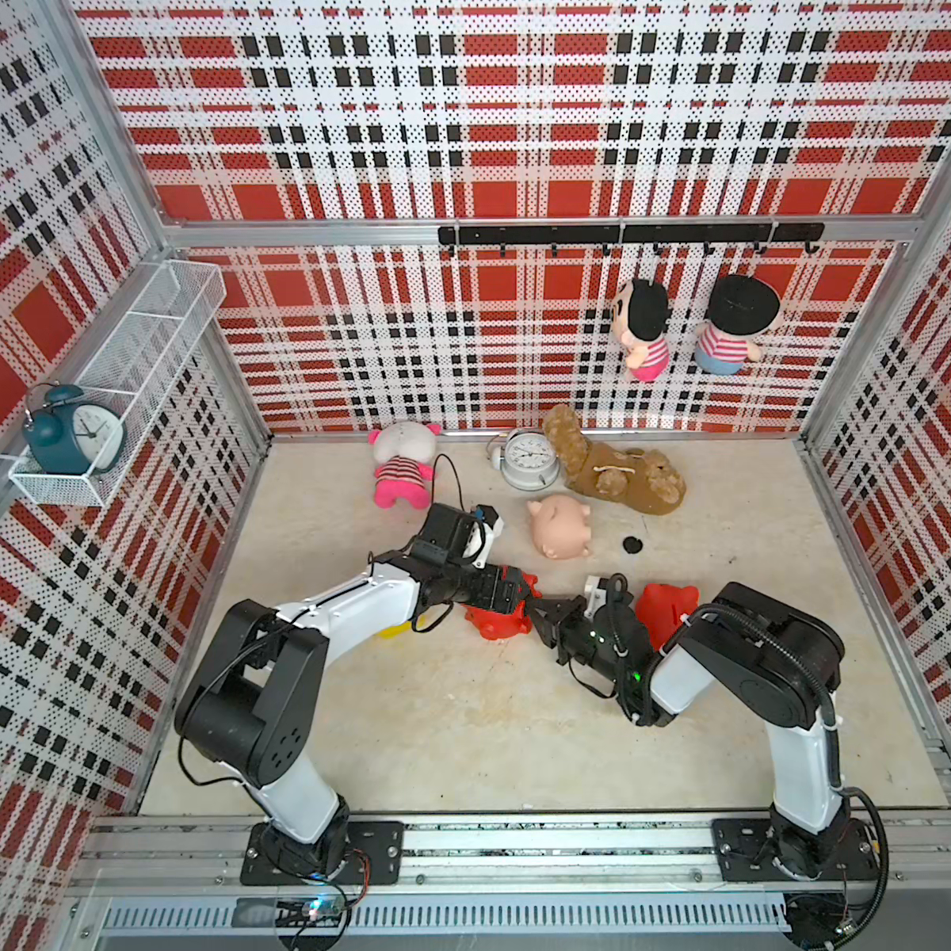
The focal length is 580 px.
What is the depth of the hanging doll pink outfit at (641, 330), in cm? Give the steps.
Edges: (641, 279), (641, 380)
True size ≈ 16.5 cm
Size in the image = 380 - 279 = 101 px
Distance = focal length × true size / size in the image = 580 × 16.5 / 101 = 94.8 cm
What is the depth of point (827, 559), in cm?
104.9
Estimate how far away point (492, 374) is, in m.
1.183
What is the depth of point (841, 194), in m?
0.891
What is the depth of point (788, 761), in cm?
59.2
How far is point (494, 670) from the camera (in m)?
0.912
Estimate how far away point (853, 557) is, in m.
1.097
